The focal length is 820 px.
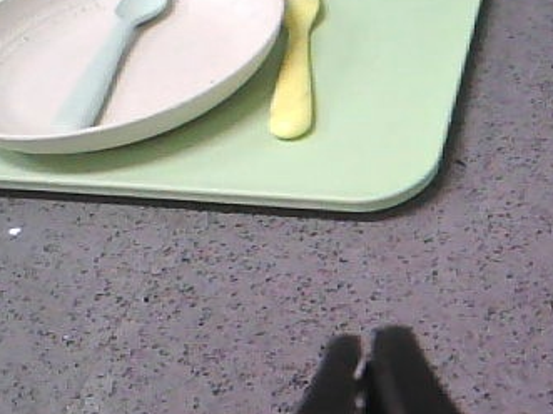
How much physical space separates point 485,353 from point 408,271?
0.051m

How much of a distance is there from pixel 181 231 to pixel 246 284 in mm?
50

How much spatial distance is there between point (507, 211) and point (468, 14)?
16.4 cm

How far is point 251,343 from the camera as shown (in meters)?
0.325

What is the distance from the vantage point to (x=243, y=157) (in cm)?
40.9

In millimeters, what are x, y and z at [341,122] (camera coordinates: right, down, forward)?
(33, -43, 414)

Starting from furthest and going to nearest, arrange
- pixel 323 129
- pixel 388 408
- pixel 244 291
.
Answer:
pixel 323 129
pixel 244 291
pixel 388 408

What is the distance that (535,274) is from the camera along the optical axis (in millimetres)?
318

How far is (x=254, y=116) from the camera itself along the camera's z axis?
17.06 inches

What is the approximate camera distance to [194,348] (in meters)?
0.329

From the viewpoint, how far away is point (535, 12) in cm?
45.8

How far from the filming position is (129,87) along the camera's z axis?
0.465m

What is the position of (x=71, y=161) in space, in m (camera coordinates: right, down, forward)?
(-0.104, -0.024, 0.433)

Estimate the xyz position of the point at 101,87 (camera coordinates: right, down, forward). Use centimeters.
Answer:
(-9.5, -6.5, 46.0)

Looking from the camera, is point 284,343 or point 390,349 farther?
point 284,343

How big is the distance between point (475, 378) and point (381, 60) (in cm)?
21.2

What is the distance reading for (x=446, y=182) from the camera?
1.206 feet

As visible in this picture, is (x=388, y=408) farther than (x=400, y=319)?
No

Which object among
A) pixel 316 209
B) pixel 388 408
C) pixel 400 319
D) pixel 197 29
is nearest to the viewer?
pixel 388 408

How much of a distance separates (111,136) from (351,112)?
118mm

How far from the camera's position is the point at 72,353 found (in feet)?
1.120

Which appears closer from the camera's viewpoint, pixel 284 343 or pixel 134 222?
pixel 284 343

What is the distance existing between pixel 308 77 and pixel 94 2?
179 millimetres
